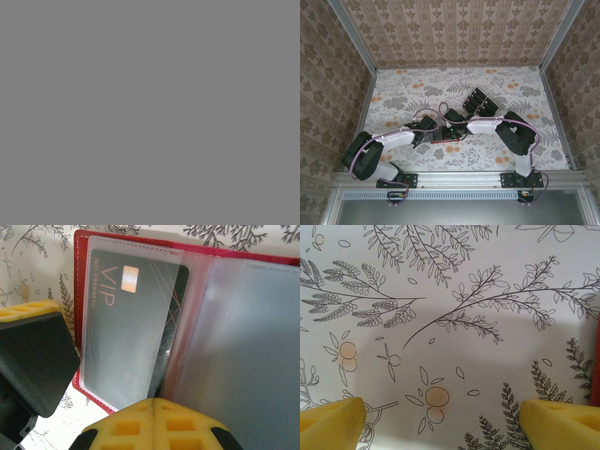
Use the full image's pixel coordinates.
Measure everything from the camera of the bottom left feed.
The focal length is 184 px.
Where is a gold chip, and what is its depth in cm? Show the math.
Location: (129, 278)
Opposite edges: (127, 291), (131, 266)
Apparent span = sqrt((131 - 127)**2 + (291 - 266)**2) = 25 px
Physical span ~ 1.1 cm
Depth = focal length * physical span / apparent span = 184 * 1.1 / 25 = 8.1 cm
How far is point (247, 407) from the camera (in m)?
0.075
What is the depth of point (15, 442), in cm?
9.0
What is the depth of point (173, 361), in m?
0.086
